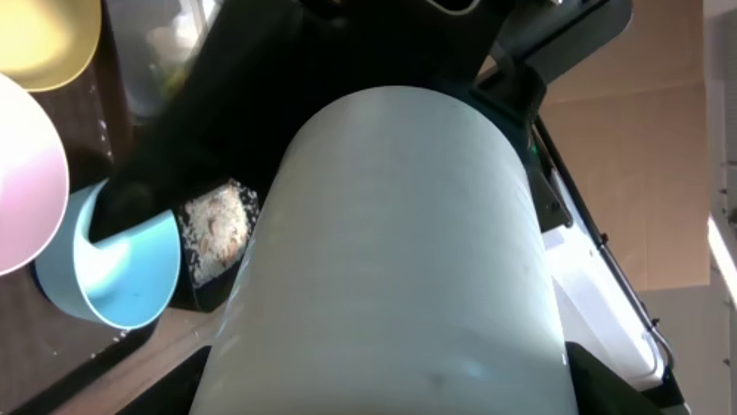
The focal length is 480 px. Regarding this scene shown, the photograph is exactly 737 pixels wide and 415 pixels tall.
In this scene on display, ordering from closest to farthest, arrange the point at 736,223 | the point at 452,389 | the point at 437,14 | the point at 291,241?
the point at 452,389 → the point at 291,241 → the point at 437,14 → the point at 736,223

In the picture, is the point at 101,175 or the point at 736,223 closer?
the point at 101,175

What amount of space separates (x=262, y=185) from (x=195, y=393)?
8.9 centimetres

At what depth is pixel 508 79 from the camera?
205 millimetres

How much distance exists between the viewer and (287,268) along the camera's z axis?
3.38 inches

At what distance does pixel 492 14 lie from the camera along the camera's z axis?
129 mm

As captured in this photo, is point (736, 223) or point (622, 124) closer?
point (622, 124)

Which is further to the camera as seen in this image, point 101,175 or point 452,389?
point 101,175

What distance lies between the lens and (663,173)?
3.046 ft

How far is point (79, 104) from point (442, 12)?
1.223 feet

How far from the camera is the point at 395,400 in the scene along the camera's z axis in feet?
0.21

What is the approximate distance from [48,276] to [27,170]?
0.08m

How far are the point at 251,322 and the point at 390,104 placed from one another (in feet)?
0.20

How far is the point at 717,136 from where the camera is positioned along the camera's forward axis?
3130 mm

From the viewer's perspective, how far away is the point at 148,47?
1.563 ft

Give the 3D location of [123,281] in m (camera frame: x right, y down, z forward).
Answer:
(-0.209, 0.063, 0.413)

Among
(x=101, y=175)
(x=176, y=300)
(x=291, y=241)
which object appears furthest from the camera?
(x=176, y=300)

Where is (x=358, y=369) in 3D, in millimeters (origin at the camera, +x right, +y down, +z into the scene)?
(-1, 23, 67)

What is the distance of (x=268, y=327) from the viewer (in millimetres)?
76

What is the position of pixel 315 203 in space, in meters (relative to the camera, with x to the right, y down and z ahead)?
(-0.011, -0.001, 0.096)

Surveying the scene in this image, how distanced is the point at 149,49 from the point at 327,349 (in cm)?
49.3

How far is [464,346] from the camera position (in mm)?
72

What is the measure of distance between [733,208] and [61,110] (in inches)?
150.58
